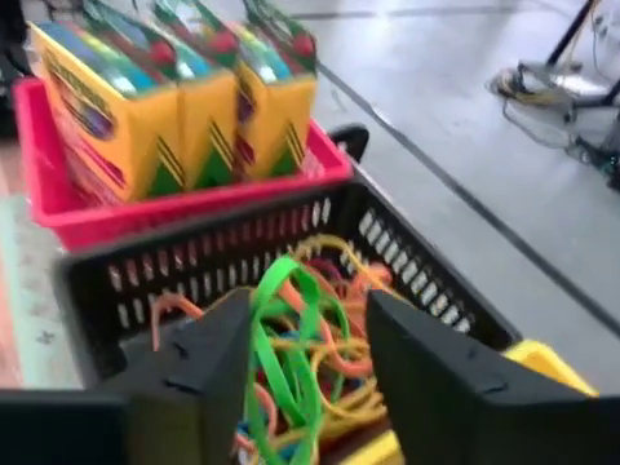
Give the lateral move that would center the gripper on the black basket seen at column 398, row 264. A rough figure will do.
2 inches right
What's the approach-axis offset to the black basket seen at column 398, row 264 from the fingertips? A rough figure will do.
4 inches
